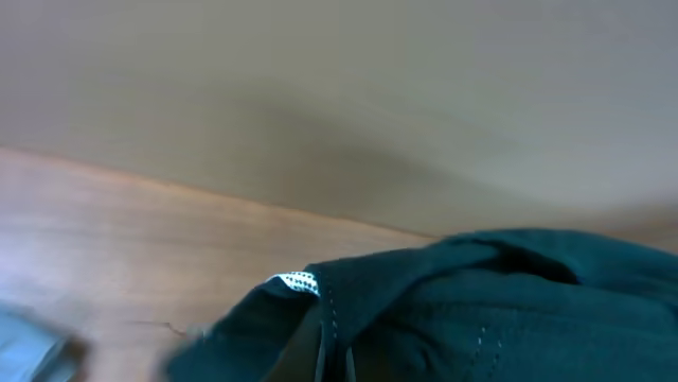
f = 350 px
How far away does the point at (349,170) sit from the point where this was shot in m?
0.539 m or so.
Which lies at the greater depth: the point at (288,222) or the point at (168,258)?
Farther: the point at (288,222)
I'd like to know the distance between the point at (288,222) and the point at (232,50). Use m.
About 0.357 m, straight-line.
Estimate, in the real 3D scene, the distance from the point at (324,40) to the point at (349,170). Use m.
Best guess: 0.238 m.
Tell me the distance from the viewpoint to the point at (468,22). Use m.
Its depth is about 0.323 m.
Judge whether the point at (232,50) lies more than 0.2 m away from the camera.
Yes.
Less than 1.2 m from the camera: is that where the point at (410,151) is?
Yes.
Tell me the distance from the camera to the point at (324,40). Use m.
Depth: 0.331 m.
